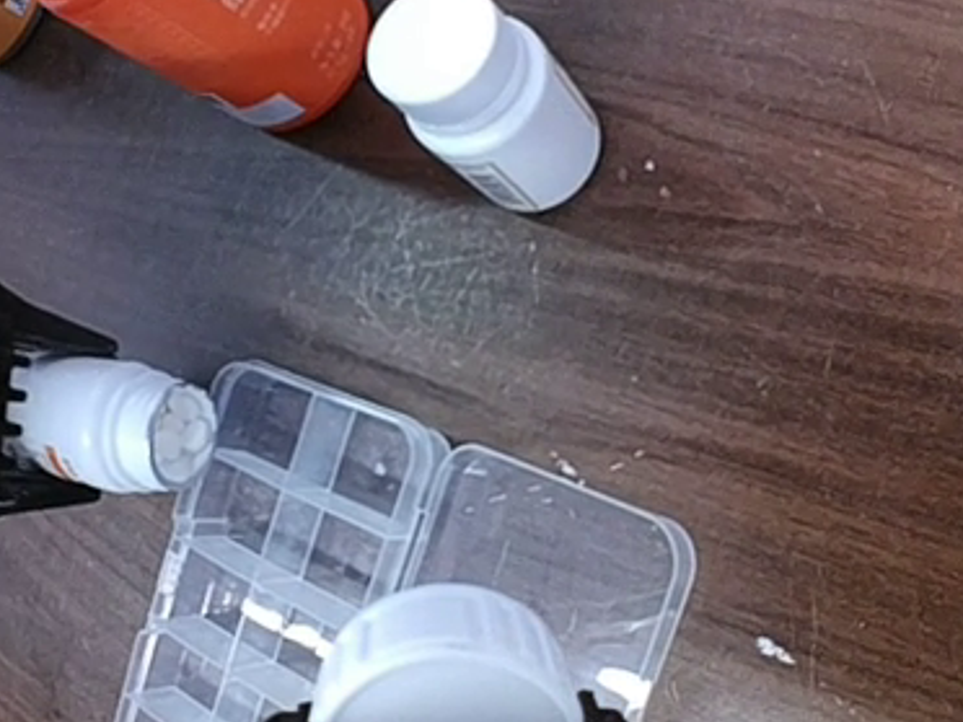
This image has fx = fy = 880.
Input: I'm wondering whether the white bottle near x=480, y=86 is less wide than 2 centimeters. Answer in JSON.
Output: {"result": false}
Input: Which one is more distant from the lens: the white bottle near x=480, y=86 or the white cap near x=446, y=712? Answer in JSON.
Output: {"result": "white bottle"}
